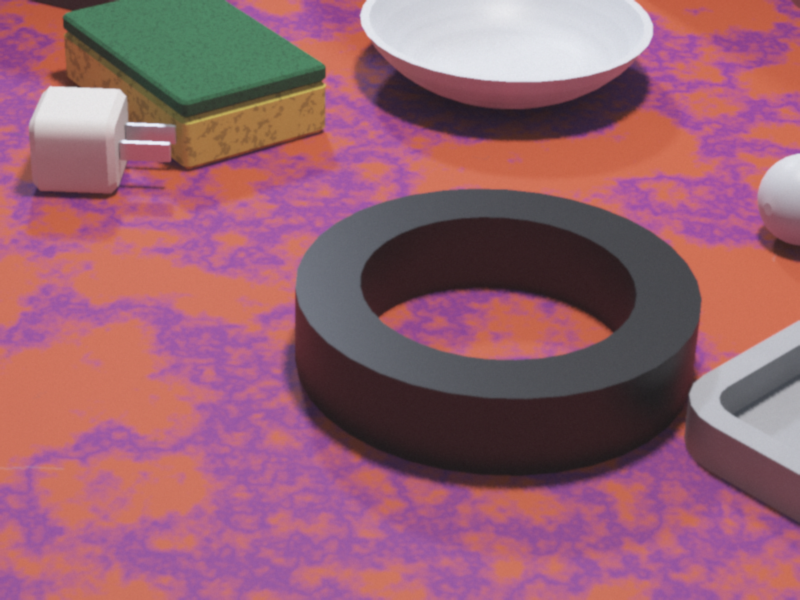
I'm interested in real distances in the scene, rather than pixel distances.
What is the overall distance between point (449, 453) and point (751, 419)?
3.31 inches

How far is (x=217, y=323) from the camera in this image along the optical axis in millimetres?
548

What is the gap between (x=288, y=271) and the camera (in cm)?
57.4

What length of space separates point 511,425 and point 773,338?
0.290 feet

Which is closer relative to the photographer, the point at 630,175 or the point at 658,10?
the point at 630,175

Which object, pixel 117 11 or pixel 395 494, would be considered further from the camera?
pixel 117 11

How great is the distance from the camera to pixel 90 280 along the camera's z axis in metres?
0.567

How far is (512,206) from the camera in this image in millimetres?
563

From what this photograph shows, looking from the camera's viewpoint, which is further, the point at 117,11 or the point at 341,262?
the point at 117,11

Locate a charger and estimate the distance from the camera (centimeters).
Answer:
(90, 140), 59.9 centimeters

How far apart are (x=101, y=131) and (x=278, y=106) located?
0.219ft

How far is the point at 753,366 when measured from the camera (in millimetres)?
512

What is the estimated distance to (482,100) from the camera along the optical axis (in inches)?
25.76

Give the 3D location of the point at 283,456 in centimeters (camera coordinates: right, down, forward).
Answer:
(-3.0, 4.1, 49.4)

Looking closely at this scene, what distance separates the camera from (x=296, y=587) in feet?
1.476

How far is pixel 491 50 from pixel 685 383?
23.0cm

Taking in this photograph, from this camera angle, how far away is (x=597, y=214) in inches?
22.05

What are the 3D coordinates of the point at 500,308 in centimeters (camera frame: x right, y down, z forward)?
(2.9, 0.2, 56.0)
